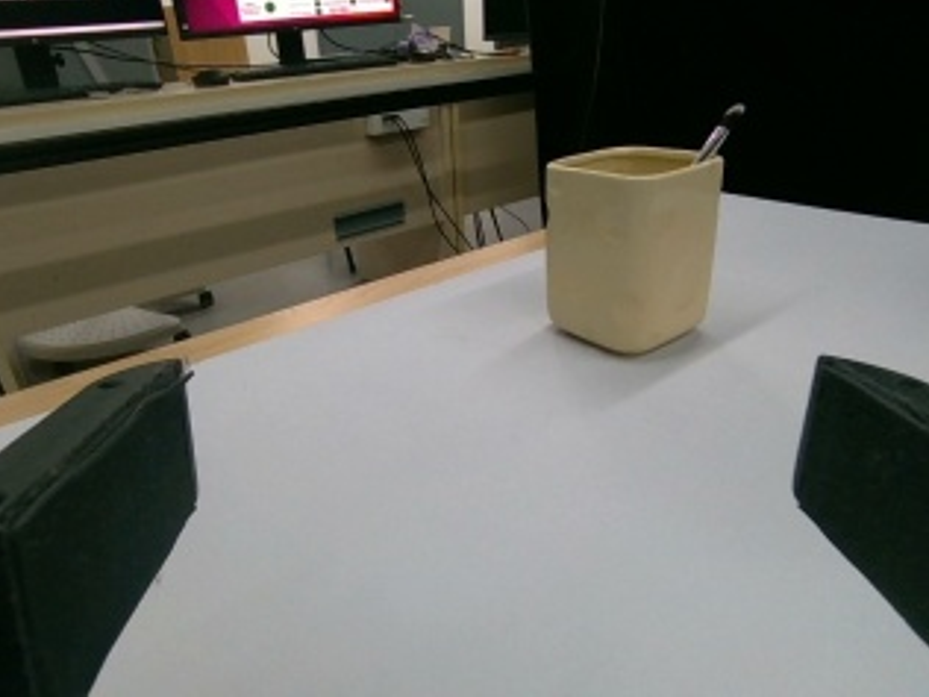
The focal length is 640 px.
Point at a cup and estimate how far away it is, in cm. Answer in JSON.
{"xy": [633, 195], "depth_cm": 34.0}
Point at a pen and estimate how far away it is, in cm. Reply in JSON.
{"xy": [724, 130], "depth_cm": 36.6}
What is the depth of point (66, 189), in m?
1.260
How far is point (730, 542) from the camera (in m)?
0.247
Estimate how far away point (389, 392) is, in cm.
37.5
